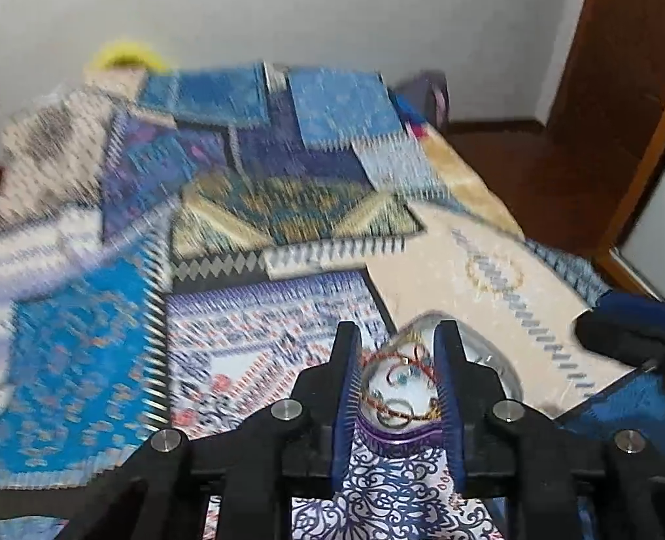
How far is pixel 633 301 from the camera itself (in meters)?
0.137

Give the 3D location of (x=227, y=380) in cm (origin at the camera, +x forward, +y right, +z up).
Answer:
(27.1, -7.6, -7.8)

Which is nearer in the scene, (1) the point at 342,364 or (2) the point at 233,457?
(2) the point at 233,457

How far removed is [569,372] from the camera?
25.1cm

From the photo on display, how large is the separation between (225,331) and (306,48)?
4.472 ft

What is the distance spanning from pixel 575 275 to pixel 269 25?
4.381 feet

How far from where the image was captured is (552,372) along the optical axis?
10.02 inches

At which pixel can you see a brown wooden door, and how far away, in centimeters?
[660, 7], 101.8 centimeters

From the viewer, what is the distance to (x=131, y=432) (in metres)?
0.214

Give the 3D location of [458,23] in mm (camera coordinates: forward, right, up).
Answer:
(1455, 516, 1073)

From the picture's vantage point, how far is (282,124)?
2.287ft

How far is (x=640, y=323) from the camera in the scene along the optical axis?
0.392 feet

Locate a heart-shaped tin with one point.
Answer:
(506, 374)

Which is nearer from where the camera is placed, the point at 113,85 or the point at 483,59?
the point at 113,85

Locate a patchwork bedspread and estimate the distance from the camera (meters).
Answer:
(92, 354), 0.261 meters

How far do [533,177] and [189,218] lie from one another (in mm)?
1785

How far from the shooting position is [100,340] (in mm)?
268

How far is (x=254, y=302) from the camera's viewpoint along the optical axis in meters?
0.320

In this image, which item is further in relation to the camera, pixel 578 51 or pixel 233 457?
pixel 578 51

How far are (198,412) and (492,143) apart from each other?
2031mm
